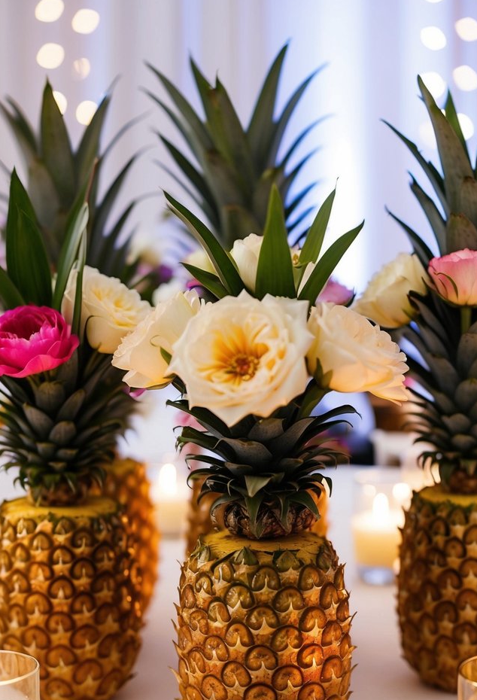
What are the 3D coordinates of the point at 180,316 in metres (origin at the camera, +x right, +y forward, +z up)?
(-0.05, 0.83, 0.03)

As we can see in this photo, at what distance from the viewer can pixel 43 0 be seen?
407cm

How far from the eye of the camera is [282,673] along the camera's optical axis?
83 centimetres

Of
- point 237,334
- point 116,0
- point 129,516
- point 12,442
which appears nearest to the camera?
point 237,334

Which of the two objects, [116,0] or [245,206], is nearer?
[245,206]

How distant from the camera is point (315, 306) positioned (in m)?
0.82

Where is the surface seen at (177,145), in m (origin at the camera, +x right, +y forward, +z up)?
(-0.28, 4.14, 0.92)

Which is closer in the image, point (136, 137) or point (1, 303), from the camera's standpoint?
point (1, 303)

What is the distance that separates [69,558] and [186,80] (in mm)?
3306

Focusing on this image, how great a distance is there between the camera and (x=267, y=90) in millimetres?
1243

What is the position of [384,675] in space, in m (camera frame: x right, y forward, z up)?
(0.18, 1.13, -0.41)

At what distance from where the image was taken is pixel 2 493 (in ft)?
6.21

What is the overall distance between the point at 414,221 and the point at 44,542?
3.12 m

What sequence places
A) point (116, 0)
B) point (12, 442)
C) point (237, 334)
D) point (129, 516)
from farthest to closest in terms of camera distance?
point (116, 0) → point (129, 516) → point (12, 442) → point (237, 334)

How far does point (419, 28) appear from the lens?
383cm

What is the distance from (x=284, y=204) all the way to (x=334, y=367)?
53 centimetres

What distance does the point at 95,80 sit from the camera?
406 centimetres

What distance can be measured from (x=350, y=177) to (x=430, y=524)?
3.08 metres

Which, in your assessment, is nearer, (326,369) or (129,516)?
(326,369)

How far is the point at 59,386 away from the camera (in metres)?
1.01

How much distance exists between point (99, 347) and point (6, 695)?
384 millimetres

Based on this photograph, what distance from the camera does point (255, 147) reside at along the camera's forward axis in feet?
4.12

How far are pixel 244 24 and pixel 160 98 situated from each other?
478 mm
